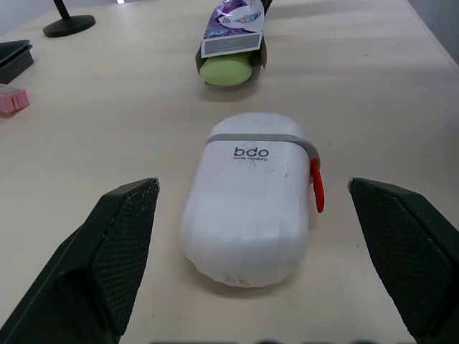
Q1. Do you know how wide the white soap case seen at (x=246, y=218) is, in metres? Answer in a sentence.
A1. The real width of the white soap case seen at (x=246, y=218) is roughly 0.061 metres.

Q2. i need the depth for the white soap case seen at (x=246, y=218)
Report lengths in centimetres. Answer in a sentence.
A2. From the viewpoint of this photo, the white soap case seen at (x=246, y=218) is 12.6 centimetres away.

